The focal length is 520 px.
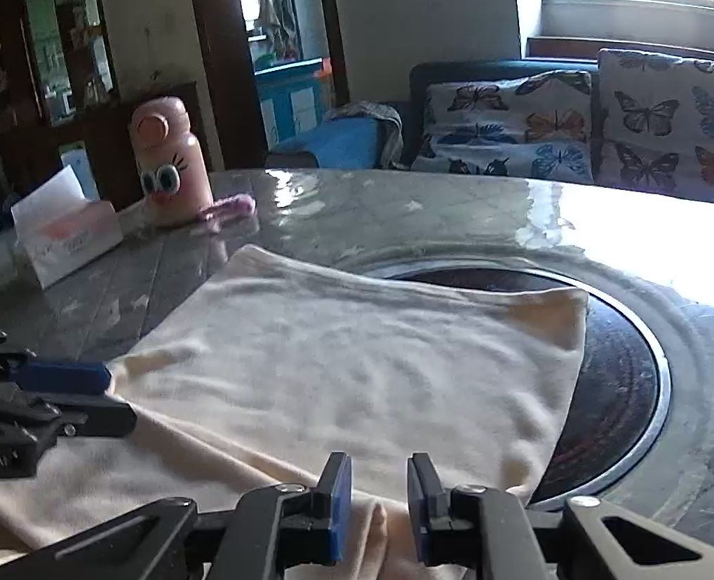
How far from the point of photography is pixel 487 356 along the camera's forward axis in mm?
301

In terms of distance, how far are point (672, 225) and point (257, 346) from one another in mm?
397

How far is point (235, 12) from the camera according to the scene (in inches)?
101.97

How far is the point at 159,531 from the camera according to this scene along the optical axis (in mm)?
75

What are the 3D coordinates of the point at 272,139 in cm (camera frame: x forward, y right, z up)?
(334.0, -56.1, 100.6)

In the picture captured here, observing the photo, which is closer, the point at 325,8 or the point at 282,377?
the point at 282,377

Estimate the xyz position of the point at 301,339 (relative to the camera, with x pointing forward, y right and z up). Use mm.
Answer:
(345, -37, -33)

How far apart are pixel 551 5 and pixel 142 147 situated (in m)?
2.34

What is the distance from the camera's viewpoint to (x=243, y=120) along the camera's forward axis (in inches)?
112.51

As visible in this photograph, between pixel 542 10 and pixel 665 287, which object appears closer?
pixel 665 287

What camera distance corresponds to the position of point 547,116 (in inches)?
64.46

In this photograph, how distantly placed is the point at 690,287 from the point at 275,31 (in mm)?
4237

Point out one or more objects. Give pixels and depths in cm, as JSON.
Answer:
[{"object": "dark round inset", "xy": [614, 386], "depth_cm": 26.3}, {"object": "garment", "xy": [364, 364], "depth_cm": 31.2}, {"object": "tissue box", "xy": [63, 237], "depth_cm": 52.8}]

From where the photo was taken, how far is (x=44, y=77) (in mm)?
3669

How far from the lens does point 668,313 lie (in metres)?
0.31

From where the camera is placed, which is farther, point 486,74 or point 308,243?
point 486,74

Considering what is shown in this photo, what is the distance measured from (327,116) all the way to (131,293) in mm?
1573

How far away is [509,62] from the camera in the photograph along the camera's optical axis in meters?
1.78
